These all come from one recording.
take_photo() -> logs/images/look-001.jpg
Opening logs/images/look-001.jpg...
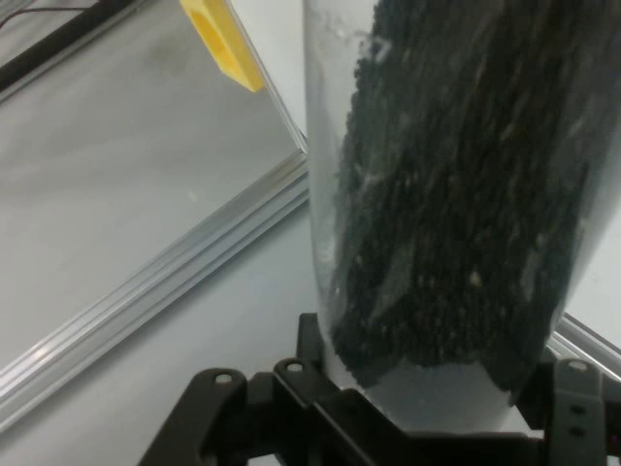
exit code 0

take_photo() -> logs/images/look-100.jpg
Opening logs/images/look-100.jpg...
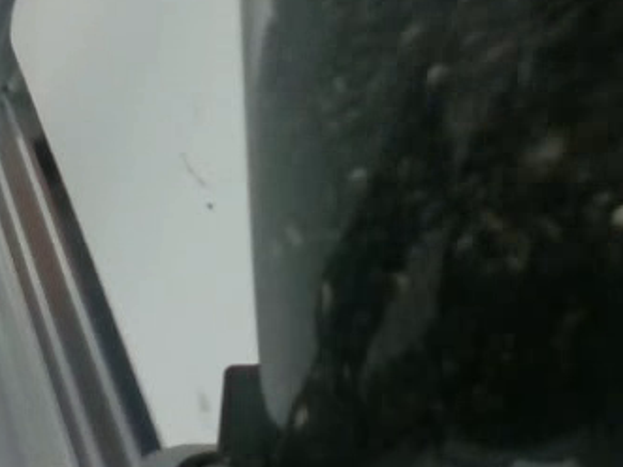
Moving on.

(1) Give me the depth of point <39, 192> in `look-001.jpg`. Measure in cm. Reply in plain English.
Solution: It's roughly 128.6 cm from the lens.
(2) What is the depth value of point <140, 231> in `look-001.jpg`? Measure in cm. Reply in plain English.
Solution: Somewhere near 111.2 cm.
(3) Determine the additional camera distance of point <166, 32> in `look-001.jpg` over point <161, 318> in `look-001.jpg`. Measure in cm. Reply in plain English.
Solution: Around 69.6 cm, I think.
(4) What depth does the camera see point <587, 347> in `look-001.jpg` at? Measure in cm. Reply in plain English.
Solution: Roughly 47.3 cm from the viewpoint.
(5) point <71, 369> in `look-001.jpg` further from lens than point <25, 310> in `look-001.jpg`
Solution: nope
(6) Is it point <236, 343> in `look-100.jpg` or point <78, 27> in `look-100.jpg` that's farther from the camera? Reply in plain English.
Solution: Point <78, 27> in `look-100.jpg` is farther.
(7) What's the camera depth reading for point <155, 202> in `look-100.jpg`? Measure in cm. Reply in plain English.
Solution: The depth is 60.9 cm.
